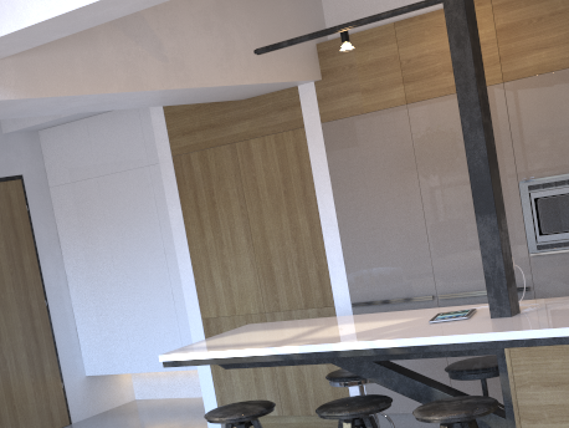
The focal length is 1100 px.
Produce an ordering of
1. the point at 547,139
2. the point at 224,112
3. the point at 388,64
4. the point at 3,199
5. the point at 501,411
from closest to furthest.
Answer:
the point at 501,411, the point at 547,139, the point at 388,64, the point at 224,112, the point at 3,199

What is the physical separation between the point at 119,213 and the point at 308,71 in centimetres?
256

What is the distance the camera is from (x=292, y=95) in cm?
715

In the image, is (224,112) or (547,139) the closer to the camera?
(547,139)

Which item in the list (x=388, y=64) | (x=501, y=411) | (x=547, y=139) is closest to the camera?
(x=501, y=411)

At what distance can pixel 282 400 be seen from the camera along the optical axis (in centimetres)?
748

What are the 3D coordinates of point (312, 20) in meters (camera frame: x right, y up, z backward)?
(0.16, 1.18, -7.02)

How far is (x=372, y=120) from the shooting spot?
6859 mm

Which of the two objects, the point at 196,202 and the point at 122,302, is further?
the point at 122,302

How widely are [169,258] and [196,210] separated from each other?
39.8 inches

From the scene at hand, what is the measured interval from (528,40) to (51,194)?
447cm

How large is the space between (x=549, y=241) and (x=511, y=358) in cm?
184

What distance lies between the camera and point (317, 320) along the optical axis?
6017 millimetres

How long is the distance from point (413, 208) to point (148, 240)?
267 cm

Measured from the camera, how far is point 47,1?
4.10m

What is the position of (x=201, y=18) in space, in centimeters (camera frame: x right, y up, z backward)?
(-45, 105, -609)

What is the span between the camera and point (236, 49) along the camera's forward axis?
6.32 m

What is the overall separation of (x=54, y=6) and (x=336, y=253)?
3400 millimetres

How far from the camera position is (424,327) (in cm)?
510

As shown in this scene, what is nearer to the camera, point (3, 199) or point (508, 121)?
point (508, 121)

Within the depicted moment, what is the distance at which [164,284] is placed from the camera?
28.4 ft

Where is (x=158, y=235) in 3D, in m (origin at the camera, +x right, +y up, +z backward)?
(-0.99, -0.17, -8.63)

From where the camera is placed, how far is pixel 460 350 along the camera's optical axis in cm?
475
